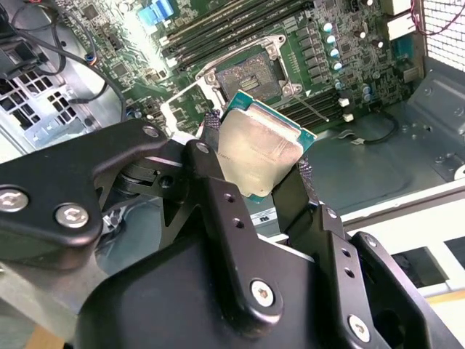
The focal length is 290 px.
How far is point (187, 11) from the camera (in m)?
0.278
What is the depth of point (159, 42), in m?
0.295
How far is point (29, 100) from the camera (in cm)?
29.0
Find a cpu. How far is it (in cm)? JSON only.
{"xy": [255, 156], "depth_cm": 14.5}
